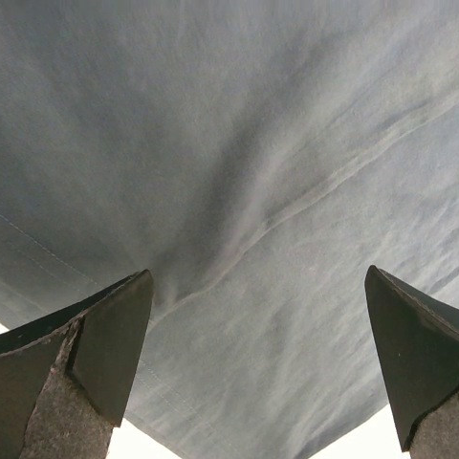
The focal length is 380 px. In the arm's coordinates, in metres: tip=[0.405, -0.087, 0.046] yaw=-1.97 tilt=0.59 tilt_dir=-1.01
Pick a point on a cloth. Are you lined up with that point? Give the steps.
Cloth: pixel (265, 210)
Where the gripper would land: (231, 243)
Gap right in the picture: about 0.018 m
Gap up in the picture: about 0.014 m
Picture right, in the arm's axes = (cos(yaw), sin(yaw)) = (cos(-1.97), sin(-1.97)) = (-0.389, -0.921)
Picture up, in the arm's axes = (-sin(yaw), cos(yaw)) = (0.921, -0.389)
Move = gap right * picture right + gap up * picture up = 0.018 * (-0.389, -0.921) + 0.014 * (0.921, -0.389) = (0.006, -0.022) m
Goal = tip + move = (0.405, -0.087) + (0.006, -0.022) = (0.411, -0.109) m
Distance to move = sqrt(0.006^2 + (-0.022)^2) = 0.023 m
Lined up (within 0.02 m)? 0.023 >= 0.02, so no
